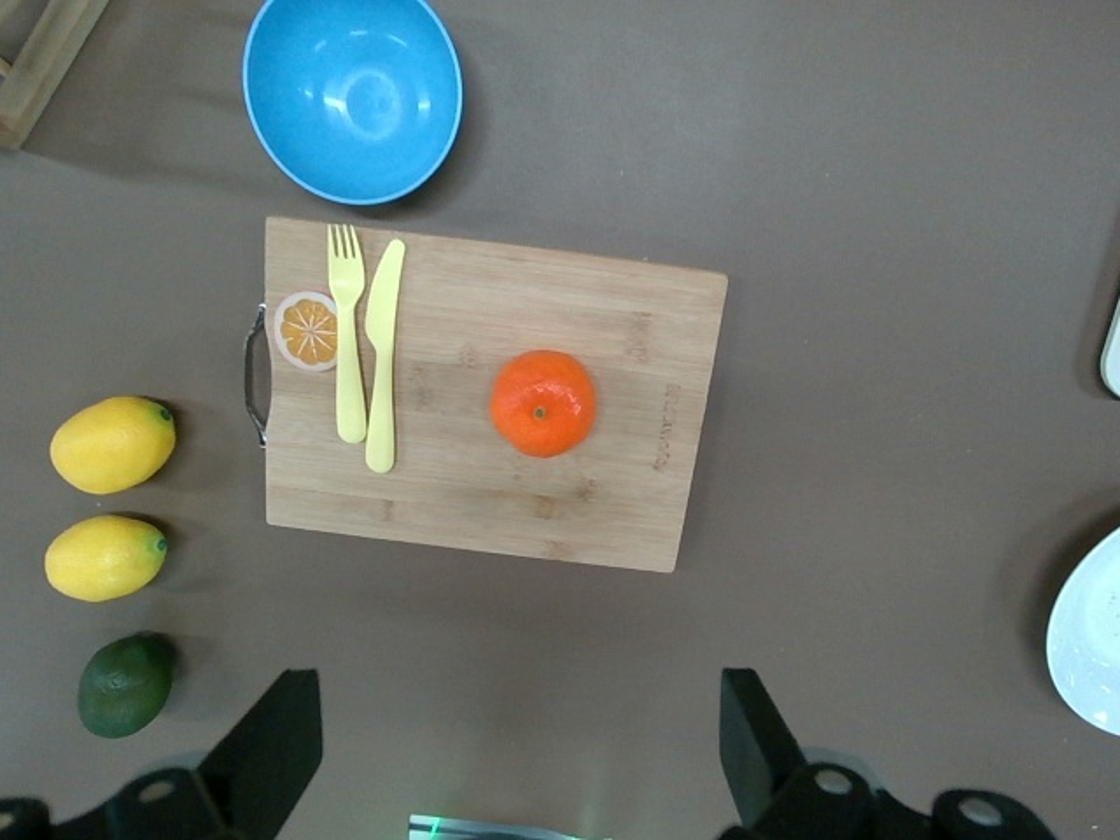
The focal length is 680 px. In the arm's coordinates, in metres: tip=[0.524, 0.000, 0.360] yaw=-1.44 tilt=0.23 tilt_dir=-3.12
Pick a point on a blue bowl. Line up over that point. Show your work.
Blue bowl: at (352, 79)
Spot straight below the gripper: (560, 380)
Offset right in the image ≈ -0.139 m
Offset up in the image ≈ 0.194 m
Image right, in the arm's axes = (cos(yaw), sin(yaw)) = (cos(-1.44), sin(-1.44)) = (0.130, -0.991)
Image up, in the arm's axes = (-sin(yaw), cos(yaw)) = (0.991, 0.130)
Move = offset right × image right + offset up × image up = -0.139 × (0.130, -0.991) + 0.194 × (0.991, 0.130) = (0.174, 0.163) m
Target = tip + move = (0.524, 0.000) + (0.174, 0.163) = (0.698, 0.163) m
Distance to move = √(0.174² + 0.163²) = 0.238 m
Lined up before the move (within 0.02 m)? 0.238 ≥ 0.02, so no
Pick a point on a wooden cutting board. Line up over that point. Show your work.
Wooden cutting board: at (604, 503)
Spot straight below the gripper: (560, 380)
Offset right in the image ≈ 0.031 m
Offset up in the image ≈ -0.113 m
Image right, in the arm's axes = (cos(yaw), sin(yaw)) = (cos(-1.44), sin(-1.44)) = (0.130, -0.991)
Image up, in the arm's axes = (-sin(yaw), cos(yaw)) = (0.991, 0.130)
Move = offset right × image right + offset up × image up = 0.031 × (0.130, -0.991) + (-0.113) × (0.991, 0.130) = (-0.108, -0.045) m
Target = tip + move = (0.524, 0.000) + (-0.108, -0.045) = (0.416, -0.045) m
Distance to move = √((-0.108)² + (-0.045)²) = 0.117 m
Lined up before the move (within 0.02 m)? 0.117 ≥ 0.02, so no
